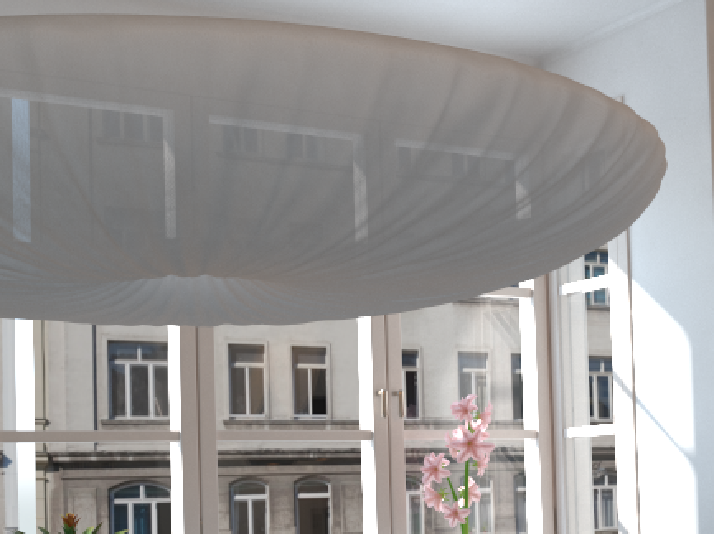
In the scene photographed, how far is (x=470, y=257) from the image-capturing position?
2.09m

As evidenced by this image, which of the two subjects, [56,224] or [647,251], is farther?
[647,251]

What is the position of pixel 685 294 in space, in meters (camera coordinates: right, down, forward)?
(1.08, 0.08, 4.76)

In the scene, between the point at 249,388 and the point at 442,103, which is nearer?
the point at 442,103

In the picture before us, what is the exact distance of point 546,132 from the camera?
71.8 inches

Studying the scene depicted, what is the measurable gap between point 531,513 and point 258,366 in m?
23.0

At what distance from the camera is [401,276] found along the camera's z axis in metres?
2.14

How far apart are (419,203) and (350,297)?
478 millimetres

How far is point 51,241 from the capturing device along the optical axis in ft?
6.21

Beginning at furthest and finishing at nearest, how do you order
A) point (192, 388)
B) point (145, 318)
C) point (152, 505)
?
point (152, 505) → point (192, 388) → point (145, 318)

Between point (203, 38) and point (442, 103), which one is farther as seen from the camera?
point (442, 103)

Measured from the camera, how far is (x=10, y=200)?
1.78 m

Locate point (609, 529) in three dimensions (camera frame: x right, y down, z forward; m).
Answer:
(8.81, 9.19, 50.10)

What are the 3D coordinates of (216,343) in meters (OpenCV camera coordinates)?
(-5.12, 2.87, 54.94)

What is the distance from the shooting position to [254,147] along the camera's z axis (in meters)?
1.70

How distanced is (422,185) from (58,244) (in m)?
0.47

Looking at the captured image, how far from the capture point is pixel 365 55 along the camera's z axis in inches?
65.1

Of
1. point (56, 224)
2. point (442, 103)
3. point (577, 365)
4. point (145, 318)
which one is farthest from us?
point (577, 365)

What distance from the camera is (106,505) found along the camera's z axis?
53.7m

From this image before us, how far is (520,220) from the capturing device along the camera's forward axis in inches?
77.9

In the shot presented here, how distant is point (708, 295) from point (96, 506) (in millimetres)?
50944

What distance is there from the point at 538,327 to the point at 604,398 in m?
46.7

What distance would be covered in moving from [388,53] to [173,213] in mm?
343
